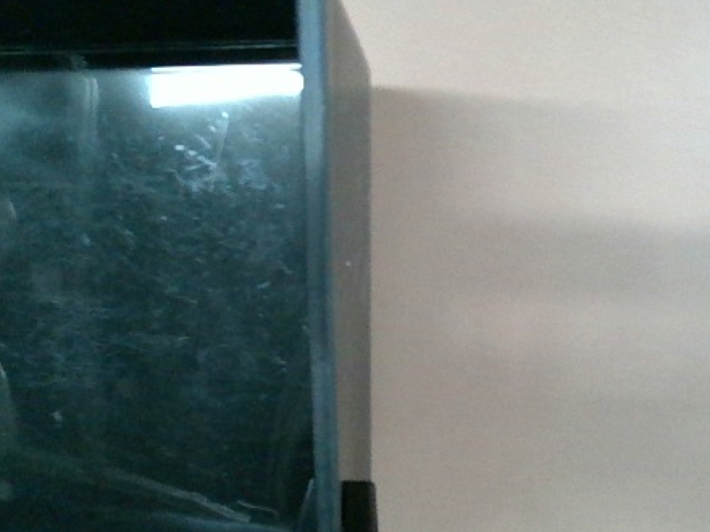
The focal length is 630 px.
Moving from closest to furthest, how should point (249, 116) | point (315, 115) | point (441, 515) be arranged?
point (315, 115) < point (249, 116) < point (441, 515)

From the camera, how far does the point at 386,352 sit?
0.841 ft

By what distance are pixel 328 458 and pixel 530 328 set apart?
153 mm

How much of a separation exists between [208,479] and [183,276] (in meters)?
0.08

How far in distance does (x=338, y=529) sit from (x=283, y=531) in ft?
0.43

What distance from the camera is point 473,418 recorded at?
0.26 meters

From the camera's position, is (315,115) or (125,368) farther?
(125,368)

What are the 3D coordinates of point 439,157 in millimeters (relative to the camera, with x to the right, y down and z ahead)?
(33, -42, 242)

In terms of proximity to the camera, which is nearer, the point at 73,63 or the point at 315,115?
the point at 315,115

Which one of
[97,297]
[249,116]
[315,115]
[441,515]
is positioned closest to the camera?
[315,115]

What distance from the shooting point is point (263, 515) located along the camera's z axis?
23.9cm

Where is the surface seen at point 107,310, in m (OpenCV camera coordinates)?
(-0.094, 0.017, 0.243)

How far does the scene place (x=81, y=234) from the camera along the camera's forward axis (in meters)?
0.24

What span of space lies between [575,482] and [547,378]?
0.05m

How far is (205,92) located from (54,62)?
59mm

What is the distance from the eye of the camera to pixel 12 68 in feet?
0.78

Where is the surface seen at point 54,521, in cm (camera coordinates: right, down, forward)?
(-12.3, 10.5, 25.5)

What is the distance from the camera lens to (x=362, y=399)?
171mm

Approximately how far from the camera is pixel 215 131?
224 millimetres

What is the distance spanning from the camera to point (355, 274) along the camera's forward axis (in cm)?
14.4

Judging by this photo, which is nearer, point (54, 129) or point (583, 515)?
point (54, 129)

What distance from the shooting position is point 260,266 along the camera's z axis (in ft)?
0.75

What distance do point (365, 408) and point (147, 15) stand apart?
132mm
